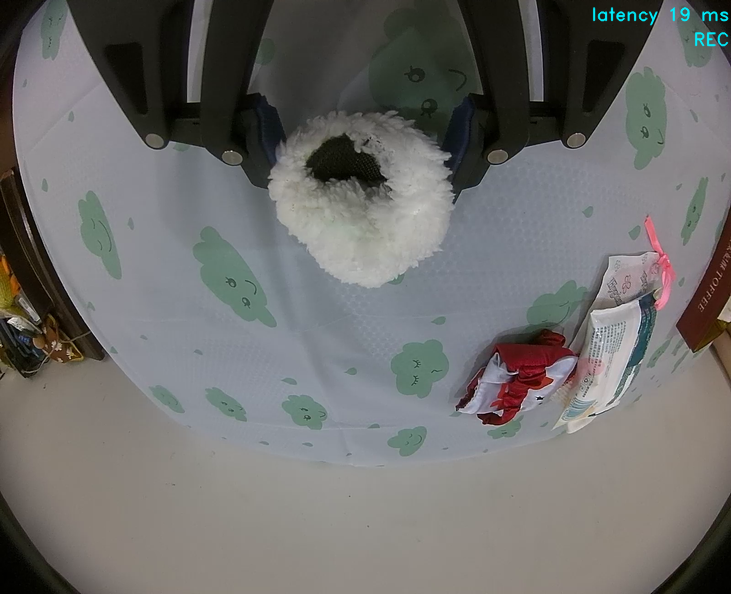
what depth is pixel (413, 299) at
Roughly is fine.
158mm
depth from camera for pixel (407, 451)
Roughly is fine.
307mm
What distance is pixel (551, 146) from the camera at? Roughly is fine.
99mm
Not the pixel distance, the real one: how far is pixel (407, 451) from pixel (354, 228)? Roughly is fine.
322mm
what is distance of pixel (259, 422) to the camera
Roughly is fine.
274mm
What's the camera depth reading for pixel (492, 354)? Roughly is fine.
182mm
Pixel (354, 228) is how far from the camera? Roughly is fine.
83mm
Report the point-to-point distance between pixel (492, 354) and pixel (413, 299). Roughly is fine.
78mm
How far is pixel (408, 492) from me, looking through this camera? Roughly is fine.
299mm
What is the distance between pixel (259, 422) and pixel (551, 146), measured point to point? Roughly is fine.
349mm
